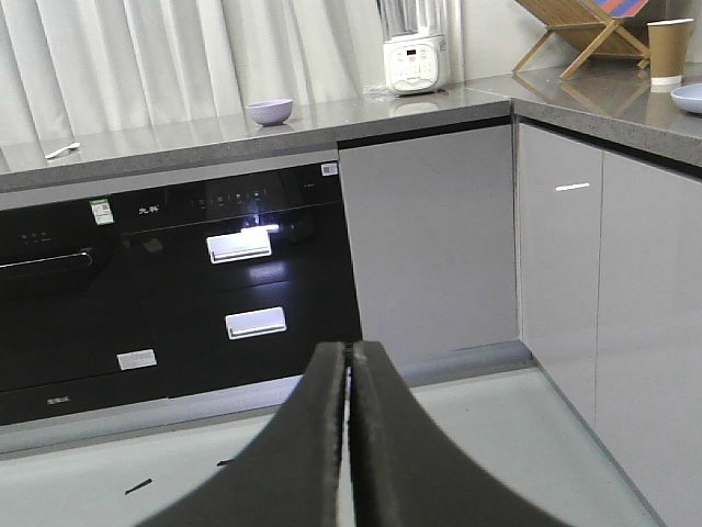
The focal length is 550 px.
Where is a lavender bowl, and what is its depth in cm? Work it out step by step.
Position in the image: (271, 112)
Opposite edges: (250, 116), (292, 110)
Span in the image = √((292 - 250)² + (116 - 110)²) = 42 px
Physical span ≈ 11.7 cm
Depth = focal length · physical span / span in the image = 550 · 11.7 / 42 = 153.2 cm
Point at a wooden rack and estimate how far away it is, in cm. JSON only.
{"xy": [576, 33], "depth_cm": 172.8}
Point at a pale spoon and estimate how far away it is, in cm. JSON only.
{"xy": [61, 149], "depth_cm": 157.4}
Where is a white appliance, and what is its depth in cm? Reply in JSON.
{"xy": [417, 59], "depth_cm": 168.3}
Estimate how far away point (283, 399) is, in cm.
167.2
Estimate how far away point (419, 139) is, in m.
1.403
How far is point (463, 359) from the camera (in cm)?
167.5
